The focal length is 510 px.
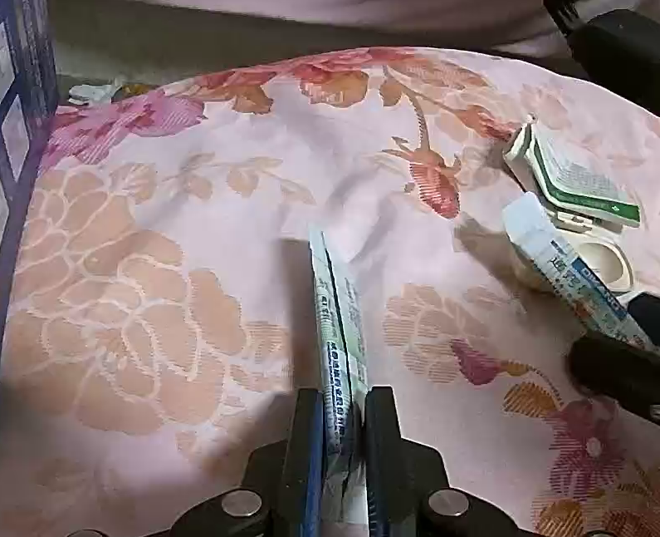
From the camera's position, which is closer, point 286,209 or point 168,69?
point 286,209

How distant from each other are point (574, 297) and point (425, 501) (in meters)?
0.105

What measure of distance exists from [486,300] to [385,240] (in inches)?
1.49

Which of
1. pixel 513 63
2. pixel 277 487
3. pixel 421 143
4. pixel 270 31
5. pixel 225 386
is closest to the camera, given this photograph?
pixel 277 487

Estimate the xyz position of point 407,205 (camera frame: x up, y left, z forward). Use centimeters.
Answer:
(2.2, -2.7, 17.8)

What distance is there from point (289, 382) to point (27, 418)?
0.218 feet

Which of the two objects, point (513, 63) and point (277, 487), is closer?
point (277, 487)

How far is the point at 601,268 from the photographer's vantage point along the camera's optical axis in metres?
0.185

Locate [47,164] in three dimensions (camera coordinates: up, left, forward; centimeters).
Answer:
(3.9, 10.4, 16.5)

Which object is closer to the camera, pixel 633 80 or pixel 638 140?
pixel 638 140

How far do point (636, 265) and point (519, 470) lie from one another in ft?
0.446

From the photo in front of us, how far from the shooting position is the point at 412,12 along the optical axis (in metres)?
0.897

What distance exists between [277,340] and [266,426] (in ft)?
0.081

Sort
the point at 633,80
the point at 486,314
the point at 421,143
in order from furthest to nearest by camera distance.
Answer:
1. the point at 633,80
2. the point at 421,143
3. the point at 486,314

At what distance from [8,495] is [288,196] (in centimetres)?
12.3

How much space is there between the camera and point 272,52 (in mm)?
1022

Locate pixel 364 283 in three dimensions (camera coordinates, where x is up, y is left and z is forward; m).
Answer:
(-0.005, -0.010, 0.151)

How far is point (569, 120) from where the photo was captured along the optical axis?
0.831 feet

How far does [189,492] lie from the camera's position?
103mm

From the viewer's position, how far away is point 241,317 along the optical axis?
13.6 cm

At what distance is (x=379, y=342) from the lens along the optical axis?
0.138 metres

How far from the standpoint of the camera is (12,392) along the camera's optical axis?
103 mm

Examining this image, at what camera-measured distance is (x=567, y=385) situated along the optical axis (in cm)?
14.0
